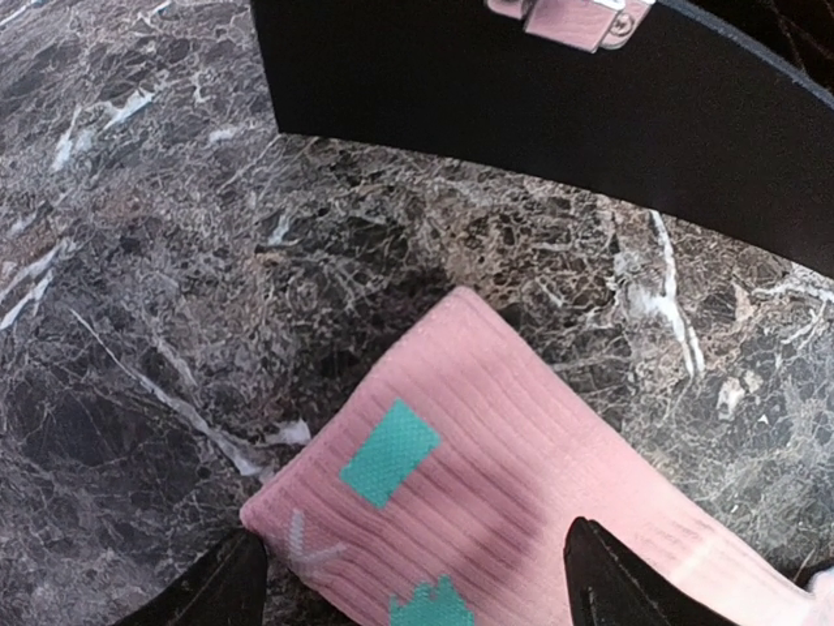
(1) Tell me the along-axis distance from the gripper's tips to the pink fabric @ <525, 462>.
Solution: 0.8 inches
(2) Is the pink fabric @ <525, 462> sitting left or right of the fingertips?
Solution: right
